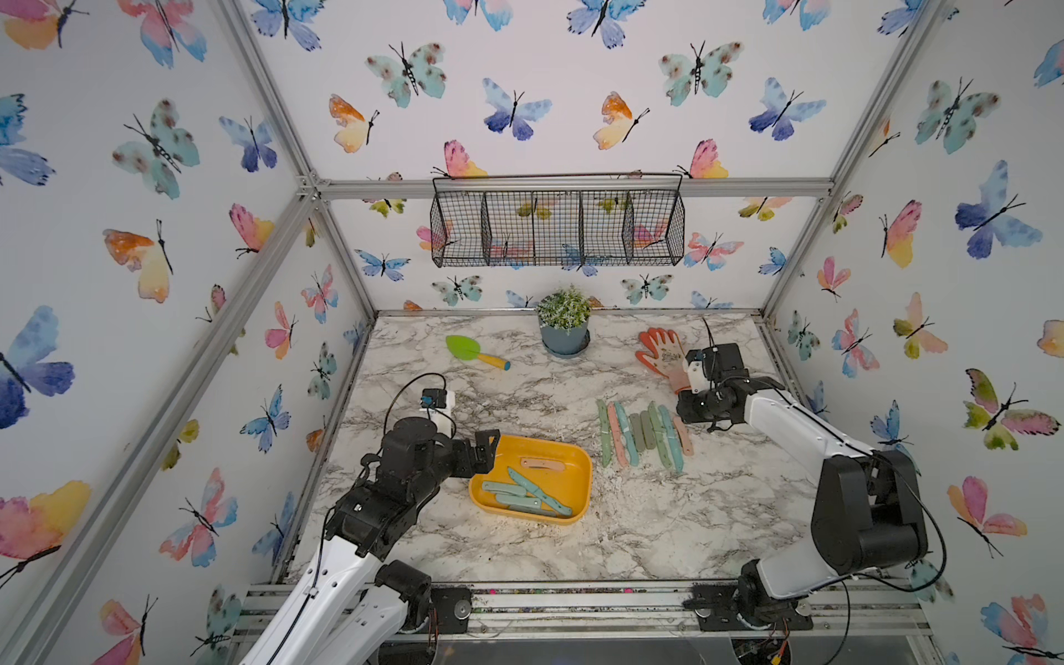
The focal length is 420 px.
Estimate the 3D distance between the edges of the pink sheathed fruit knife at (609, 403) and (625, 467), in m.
0.160
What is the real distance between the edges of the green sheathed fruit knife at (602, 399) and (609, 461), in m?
0.153
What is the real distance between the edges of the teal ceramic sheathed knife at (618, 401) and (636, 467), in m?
0.163
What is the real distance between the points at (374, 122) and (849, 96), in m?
0.963
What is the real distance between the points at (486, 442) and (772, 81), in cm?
86.9
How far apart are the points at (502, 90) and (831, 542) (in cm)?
91.2
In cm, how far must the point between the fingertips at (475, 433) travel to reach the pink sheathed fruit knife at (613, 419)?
37.9
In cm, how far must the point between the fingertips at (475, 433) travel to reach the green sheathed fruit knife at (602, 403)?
38.7
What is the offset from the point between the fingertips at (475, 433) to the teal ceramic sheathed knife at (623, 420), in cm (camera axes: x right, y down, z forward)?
31.1, 1.7, 24.6
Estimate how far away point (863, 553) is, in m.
0.446
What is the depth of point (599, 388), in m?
1.064
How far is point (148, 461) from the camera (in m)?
0.525
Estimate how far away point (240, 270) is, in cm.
77.5
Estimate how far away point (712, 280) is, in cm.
117.9
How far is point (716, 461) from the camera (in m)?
0.944
